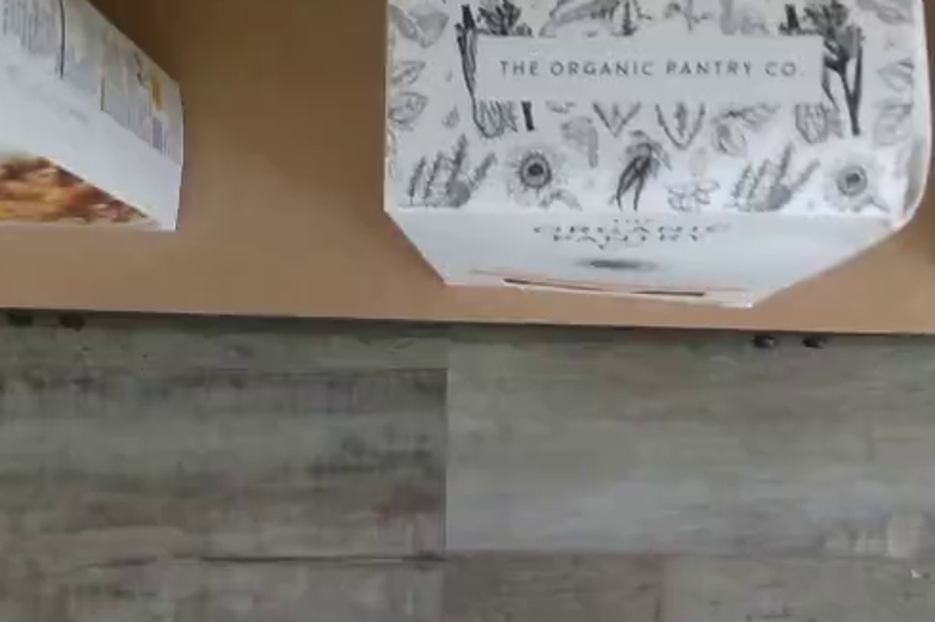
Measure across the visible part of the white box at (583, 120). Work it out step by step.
Physical size: about 12.2 cm
Opposite edges: (387, 110), (930, 138)
Size in the image = sqrt((930 - 387)^2 + (138 - 110)^2) = 544 px
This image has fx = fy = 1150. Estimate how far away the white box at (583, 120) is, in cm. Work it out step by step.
Distance from the camera = focal length * physical size / size in the image = 1150 * 12.2 / 544 = 25.8 cm
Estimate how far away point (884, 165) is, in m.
0.256
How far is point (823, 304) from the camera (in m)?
0.439
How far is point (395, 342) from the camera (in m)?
0.521
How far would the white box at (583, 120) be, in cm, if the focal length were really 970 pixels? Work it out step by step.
Distance from the camera = focal length * physical size / size in the image = 970 * 12.2 / 544 = 21.8 cm
